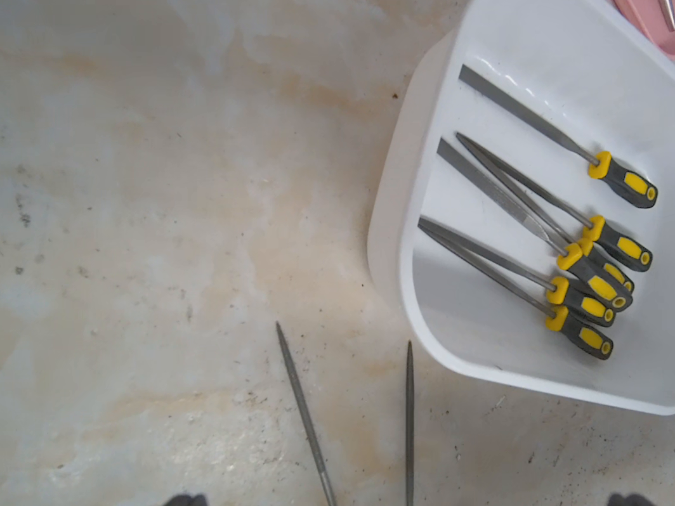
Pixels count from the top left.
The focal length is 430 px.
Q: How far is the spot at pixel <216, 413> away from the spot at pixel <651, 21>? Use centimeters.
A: about 34.8 cm
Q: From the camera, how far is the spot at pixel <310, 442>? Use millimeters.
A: about 220 mm
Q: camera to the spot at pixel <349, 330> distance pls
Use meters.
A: about 0.223 m
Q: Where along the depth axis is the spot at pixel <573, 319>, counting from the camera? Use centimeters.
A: about 26.1 cm
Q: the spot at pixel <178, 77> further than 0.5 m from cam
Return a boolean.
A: false
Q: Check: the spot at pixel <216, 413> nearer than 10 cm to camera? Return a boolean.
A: false
